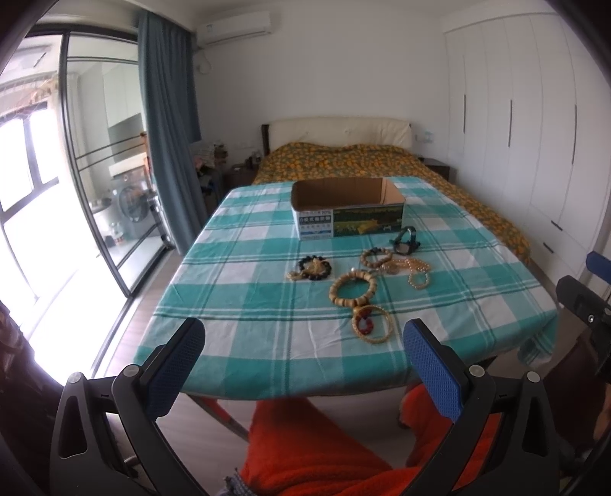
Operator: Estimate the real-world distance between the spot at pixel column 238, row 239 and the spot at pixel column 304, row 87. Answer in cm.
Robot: Roughly 238 cm in a straight line.
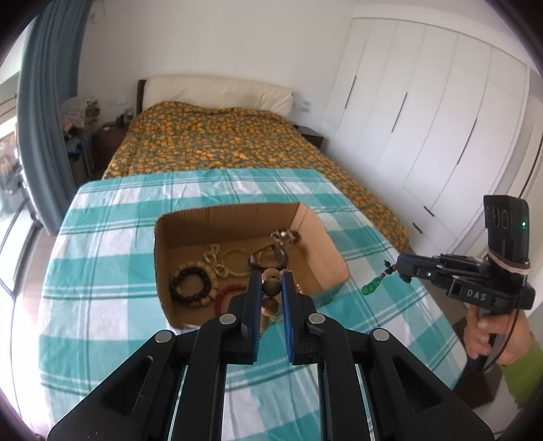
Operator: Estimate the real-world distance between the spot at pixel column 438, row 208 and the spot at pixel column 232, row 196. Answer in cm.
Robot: Roughly 183 cm in a straight line.
